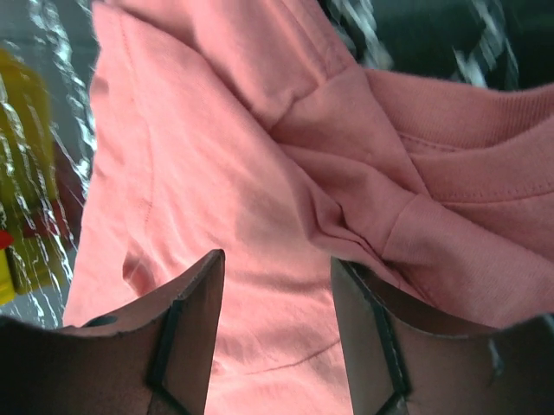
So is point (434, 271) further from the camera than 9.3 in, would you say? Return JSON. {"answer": false}
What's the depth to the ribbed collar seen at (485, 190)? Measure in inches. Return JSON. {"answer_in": 4.1}
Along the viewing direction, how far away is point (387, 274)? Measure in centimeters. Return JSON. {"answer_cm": 11.4}
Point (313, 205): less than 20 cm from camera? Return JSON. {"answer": true}
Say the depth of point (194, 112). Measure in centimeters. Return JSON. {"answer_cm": 14.5}
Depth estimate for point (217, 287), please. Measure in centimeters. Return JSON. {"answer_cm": 13.2}
